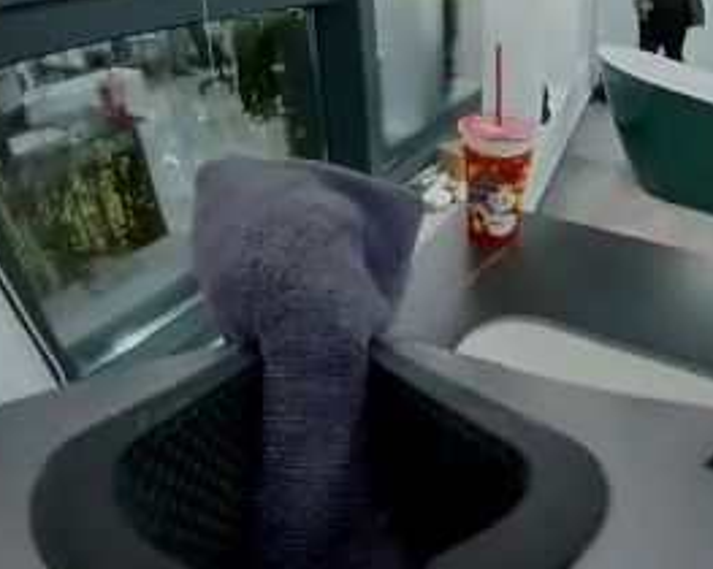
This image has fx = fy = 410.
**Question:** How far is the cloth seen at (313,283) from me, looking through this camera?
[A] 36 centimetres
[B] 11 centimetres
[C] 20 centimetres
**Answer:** B

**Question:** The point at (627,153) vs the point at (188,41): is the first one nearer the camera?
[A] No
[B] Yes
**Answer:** A

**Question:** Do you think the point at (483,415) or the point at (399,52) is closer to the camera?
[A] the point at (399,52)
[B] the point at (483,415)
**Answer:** B

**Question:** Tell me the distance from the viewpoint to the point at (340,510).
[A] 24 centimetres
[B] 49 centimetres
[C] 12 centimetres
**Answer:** C

